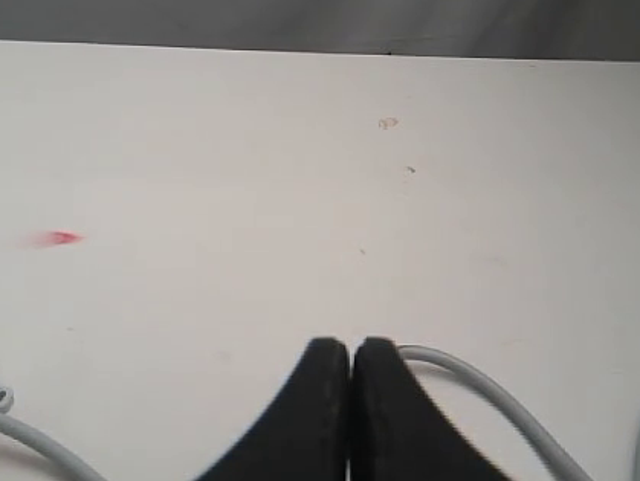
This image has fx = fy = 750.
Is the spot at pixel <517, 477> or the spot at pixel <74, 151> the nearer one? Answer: the spot at pixel <517, 477>
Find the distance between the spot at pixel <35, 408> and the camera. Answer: roughly 13.2 in
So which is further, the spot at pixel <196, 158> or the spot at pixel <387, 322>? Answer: the spot at pixel <196, 158>
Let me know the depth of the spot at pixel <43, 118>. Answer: roughly 21.9 in
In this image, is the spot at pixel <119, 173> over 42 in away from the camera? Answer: nope
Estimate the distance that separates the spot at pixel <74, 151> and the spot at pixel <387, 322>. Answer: roughly 10.4 in
